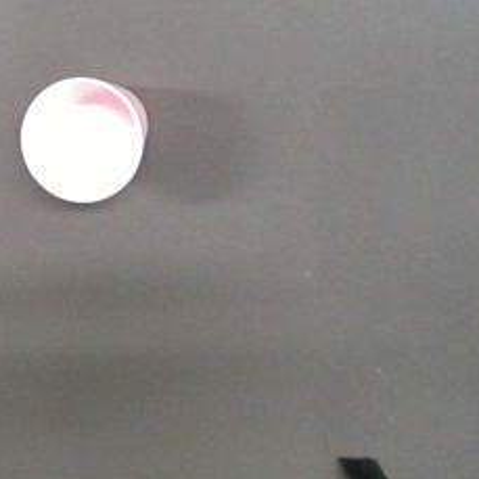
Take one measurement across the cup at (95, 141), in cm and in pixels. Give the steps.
Real size ≈ 8.4 cm
Endpoints: (19, 141), (145, 141)
Apparent size = 145 - 19 = 126 px
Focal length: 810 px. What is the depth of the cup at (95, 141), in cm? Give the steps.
Depth = focal length × real size / apparent size = 810 × 8.4 / 126 = 54.0 cm
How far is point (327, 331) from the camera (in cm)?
58.0
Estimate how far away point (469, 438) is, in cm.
57.7
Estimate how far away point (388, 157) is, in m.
0.551
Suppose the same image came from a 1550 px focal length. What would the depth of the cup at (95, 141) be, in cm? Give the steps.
Depth = focal length × real size / apparent size = 1550 × 8.4 / 126 = 103.3 cm
